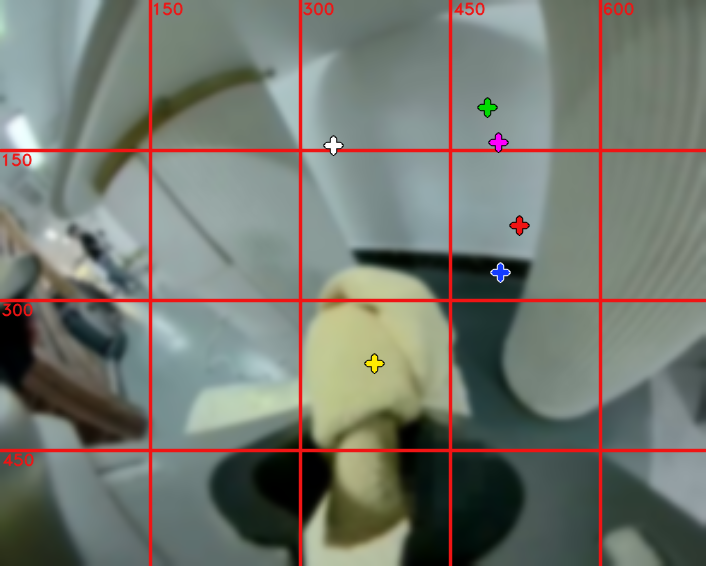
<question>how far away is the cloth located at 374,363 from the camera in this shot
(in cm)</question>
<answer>around 9 centimeters</answer>
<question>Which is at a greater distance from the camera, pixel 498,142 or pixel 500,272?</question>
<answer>pixel 500,272</answer>
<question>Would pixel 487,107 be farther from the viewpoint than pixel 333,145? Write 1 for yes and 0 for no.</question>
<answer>0</answer>
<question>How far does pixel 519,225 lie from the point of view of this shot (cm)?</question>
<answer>around 52 centimeters</answer>
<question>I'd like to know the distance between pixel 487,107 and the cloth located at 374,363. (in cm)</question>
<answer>around 58 centimeters</answer>
